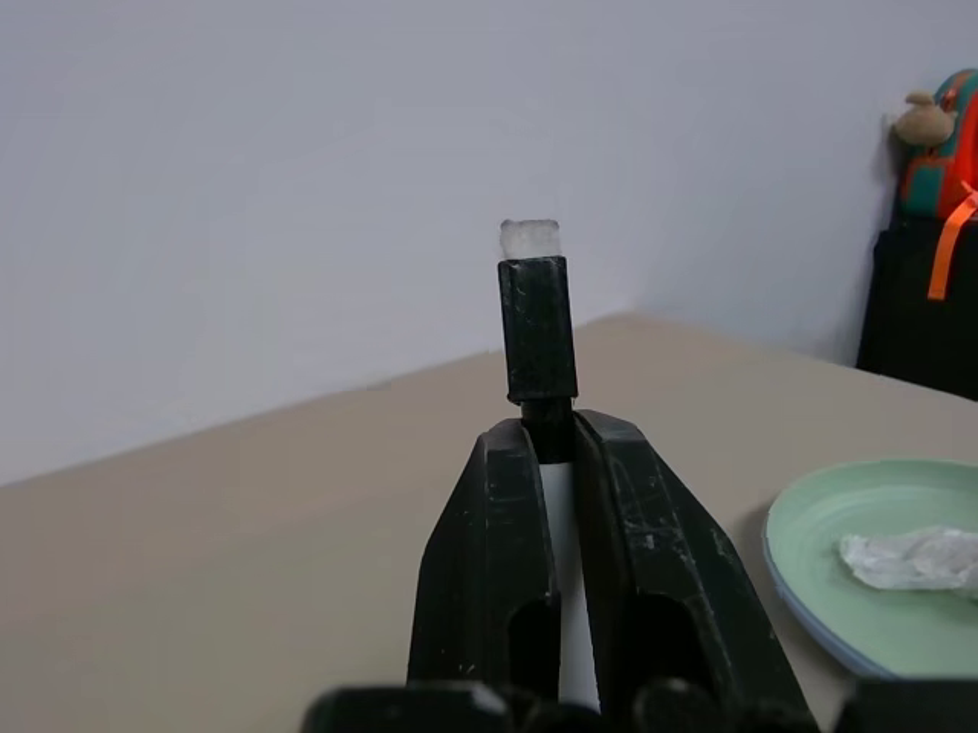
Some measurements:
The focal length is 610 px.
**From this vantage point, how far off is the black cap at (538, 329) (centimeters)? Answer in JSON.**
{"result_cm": 10}

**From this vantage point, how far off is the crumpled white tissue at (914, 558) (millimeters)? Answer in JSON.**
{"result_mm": 306}

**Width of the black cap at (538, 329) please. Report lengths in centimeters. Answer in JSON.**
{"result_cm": 1}

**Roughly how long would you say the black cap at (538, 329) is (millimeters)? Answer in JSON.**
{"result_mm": 23}

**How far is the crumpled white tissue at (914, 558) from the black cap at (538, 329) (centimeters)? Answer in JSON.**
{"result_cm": 31}

